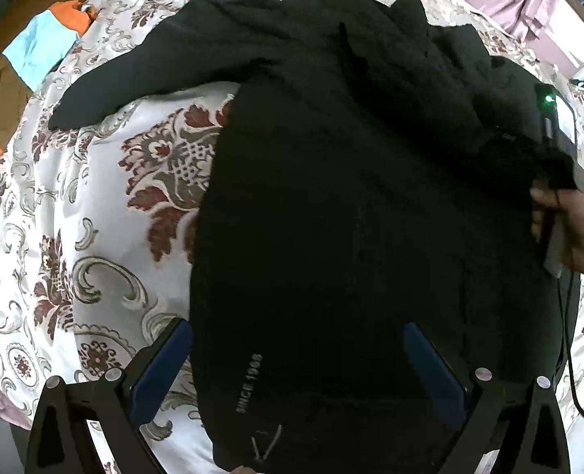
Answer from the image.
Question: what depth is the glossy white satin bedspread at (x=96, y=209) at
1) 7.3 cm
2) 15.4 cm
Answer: 2)

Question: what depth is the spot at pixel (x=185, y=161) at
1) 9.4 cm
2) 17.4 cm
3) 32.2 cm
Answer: 2)

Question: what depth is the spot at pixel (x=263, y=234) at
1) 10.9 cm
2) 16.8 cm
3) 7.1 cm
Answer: 2)

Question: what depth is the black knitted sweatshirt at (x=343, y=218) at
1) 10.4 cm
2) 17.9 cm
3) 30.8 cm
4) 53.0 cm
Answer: 2)

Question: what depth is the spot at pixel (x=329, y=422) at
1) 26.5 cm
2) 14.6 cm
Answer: 2)

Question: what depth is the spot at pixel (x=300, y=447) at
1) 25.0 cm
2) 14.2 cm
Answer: 2)

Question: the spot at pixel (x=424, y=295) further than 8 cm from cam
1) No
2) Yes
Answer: 2)

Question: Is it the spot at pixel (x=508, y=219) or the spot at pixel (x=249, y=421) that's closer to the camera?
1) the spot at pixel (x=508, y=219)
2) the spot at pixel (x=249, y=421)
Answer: 2)

